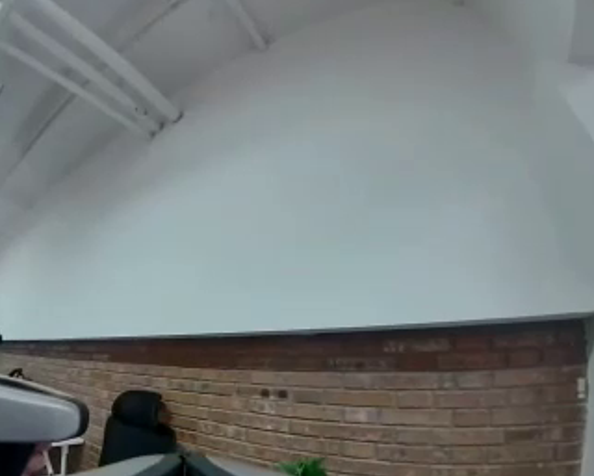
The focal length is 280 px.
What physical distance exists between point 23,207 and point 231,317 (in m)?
3.44

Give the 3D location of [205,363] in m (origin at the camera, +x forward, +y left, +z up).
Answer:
(1.104, 0.384, -0.545)

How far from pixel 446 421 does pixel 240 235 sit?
1.00m

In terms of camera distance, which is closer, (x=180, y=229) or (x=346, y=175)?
(x=346, y=175)

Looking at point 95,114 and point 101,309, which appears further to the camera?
point 95,114

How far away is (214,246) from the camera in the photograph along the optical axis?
119.3 cm

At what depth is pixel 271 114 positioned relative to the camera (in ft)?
4.67

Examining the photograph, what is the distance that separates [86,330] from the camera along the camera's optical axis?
1.27 metres

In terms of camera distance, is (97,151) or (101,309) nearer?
(101,309)

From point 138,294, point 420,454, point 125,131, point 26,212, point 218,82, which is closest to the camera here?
point 420,454

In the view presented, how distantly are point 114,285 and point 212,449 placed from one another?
1.04 meters

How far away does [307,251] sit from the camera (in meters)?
1.05

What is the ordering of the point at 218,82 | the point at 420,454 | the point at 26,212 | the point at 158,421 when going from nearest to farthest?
the point at 420,454, the point at 158,421, the point at 218,82, the point at 26,212

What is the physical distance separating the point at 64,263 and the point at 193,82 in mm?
1642

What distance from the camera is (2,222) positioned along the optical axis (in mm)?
2564

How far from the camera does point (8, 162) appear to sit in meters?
1.96

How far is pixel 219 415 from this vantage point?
3.199 feet

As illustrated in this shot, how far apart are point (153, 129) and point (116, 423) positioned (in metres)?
1.87

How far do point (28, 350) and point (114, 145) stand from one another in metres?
2.06

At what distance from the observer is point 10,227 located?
2646 millimetres

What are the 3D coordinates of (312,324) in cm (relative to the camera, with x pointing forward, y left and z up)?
(92.3, -6.0, -27.8)

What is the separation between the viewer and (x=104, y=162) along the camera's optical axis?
1.95 m

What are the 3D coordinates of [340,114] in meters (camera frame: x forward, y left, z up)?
(1.276, -0.201, 0.526)
